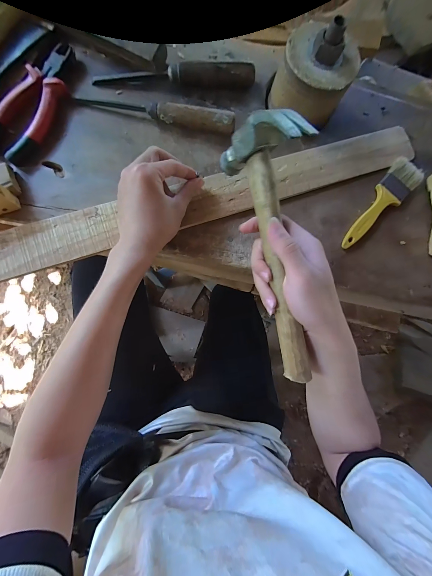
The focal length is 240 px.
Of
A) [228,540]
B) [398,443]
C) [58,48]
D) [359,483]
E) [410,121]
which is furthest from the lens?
[398,443]

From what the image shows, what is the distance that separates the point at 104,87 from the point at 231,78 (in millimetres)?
186

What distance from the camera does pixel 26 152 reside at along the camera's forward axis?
0.32 meters

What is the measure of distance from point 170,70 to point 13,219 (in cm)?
30.2

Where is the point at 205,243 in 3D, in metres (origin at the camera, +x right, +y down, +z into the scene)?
(-0.015, -0.062, 0.331)

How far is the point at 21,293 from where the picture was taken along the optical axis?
1.06 m

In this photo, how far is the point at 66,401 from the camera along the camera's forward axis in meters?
0.25

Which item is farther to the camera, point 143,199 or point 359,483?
point 359,483

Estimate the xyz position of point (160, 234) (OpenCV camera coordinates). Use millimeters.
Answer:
(-66, -63, 279)

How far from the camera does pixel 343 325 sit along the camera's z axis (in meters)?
0.25

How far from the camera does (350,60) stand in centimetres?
30.9

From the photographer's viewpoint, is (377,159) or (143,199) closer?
(143,199)

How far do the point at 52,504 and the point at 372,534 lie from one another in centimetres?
32.1

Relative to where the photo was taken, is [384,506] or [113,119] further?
[113,119]

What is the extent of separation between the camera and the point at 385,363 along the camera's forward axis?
3.518 ft

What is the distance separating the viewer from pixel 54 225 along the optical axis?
30.7 cm

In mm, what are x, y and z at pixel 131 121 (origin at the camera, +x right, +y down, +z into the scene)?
(-123, -242, 344)

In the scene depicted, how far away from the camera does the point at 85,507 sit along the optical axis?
359mm

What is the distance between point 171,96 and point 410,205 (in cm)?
40.7

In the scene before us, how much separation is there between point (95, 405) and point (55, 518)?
0.10 m

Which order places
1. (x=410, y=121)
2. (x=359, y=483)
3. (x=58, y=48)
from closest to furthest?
(x=359, y=483)
(x=58, y=48)
(x=410, y=121)

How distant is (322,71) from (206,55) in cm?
18.9

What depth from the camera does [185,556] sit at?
0.754ft
